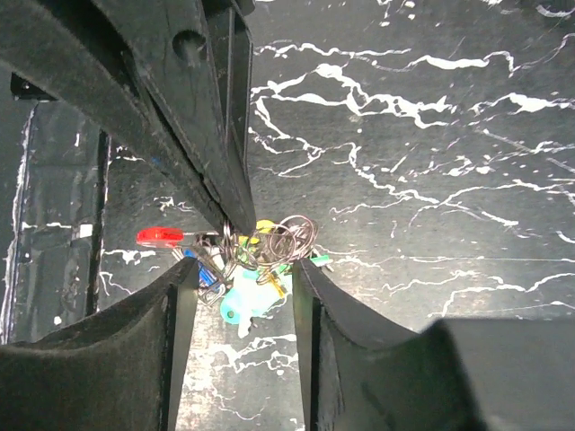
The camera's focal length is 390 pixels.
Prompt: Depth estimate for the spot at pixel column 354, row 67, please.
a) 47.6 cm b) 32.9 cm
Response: b)

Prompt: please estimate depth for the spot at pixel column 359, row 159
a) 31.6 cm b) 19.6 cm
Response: a)

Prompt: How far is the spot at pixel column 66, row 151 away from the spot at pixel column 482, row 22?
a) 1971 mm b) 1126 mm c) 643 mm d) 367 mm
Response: d)

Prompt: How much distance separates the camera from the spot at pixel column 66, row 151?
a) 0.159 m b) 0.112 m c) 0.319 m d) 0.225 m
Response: c)

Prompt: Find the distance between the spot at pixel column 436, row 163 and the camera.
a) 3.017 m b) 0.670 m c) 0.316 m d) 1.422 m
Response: c)

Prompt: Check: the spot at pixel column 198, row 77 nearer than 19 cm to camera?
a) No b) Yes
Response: b)

